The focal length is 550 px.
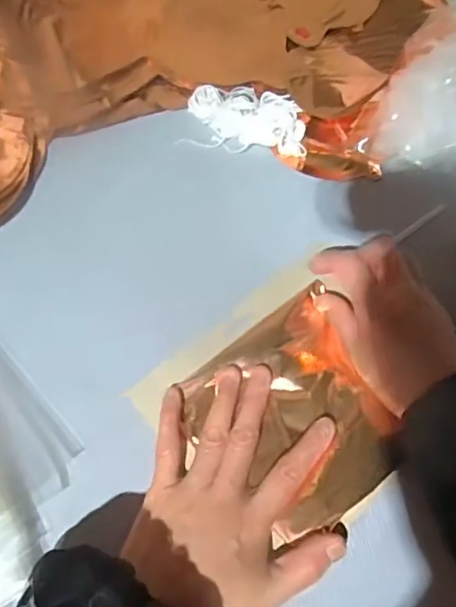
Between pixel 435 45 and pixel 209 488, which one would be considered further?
pixel 435 45

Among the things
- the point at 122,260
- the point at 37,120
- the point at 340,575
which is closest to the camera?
the point at 340,575

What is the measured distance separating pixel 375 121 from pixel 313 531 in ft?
1.117

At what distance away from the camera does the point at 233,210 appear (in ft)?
1.541

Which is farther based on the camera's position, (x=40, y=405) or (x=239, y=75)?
(x=239, y=75)

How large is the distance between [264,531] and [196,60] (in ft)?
1.367

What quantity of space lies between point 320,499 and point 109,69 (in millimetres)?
423

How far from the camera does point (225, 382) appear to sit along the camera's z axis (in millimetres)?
379

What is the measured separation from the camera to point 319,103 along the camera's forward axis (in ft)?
1.612

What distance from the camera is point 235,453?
355 millimetres

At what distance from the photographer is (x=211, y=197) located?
0.473 meters

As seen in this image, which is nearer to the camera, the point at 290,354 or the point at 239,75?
the point at 290,354

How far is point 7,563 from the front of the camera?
333mm

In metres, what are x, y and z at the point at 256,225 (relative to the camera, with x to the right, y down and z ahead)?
(0.024, -0.067, 0.465)

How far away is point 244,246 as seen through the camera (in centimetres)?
46.1

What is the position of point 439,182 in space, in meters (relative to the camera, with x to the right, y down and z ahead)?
(0.178, -0.102, 0.456)

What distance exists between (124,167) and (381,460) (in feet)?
1.043

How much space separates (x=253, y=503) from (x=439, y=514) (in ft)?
0.366

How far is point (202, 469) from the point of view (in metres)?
0.349

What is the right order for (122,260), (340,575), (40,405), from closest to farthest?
(340,575), (40,405), (122,260)

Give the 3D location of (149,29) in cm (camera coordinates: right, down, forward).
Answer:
(-7.8, -27.0, 53.5)

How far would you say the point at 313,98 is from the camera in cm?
49.1

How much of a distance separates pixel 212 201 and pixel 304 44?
0.176 meters
